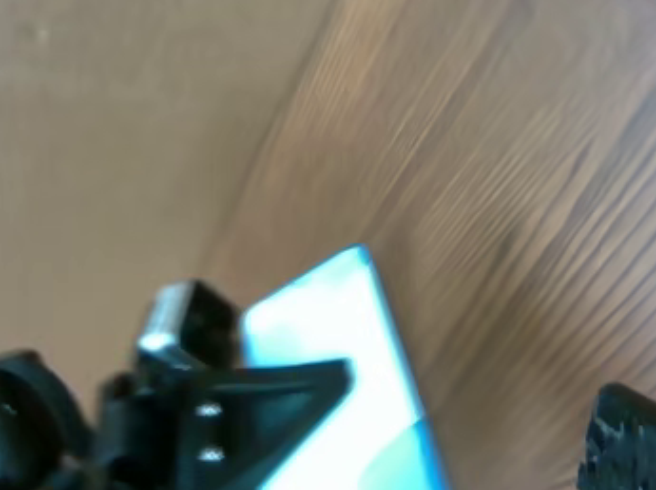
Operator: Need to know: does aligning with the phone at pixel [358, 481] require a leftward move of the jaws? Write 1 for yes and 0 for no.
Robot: 0
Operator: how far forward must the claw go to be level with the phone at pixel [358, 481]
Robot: Approximately 9.8 cm.
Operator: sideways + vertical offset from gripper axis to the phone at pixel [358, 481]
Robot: Right by 2.6 cm, then down by 13.1 cm.
